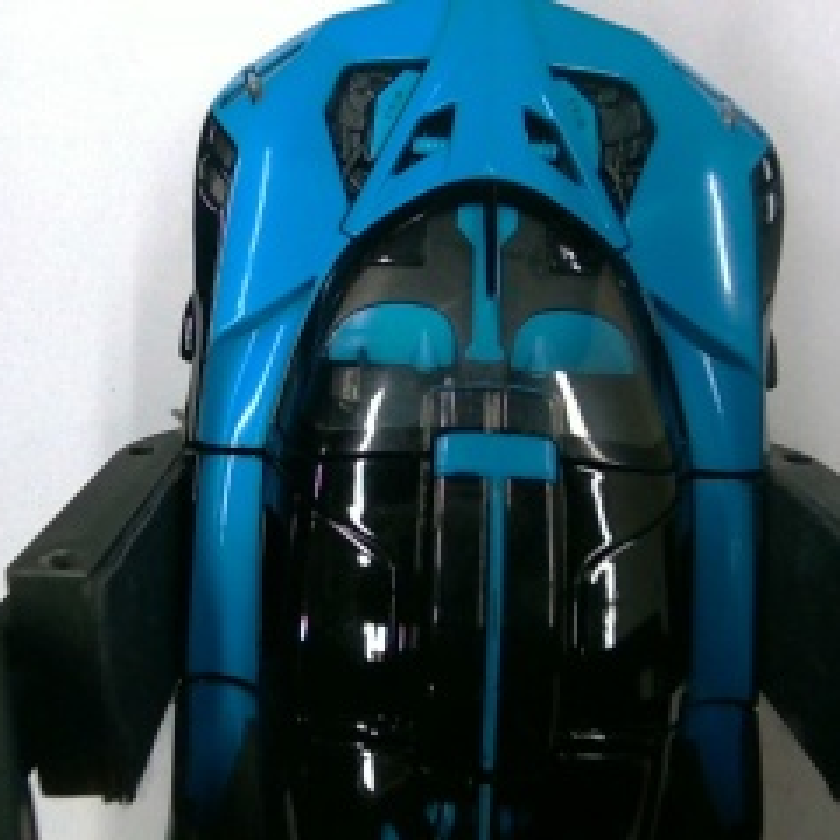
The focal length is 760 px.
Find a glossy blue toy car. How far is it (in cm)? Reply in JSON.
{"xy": [491, 215], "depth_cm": 7.7}
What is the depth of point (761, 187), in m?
0.08
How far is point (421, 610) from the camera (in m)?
0.07
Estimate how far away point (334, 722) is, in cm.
6.7
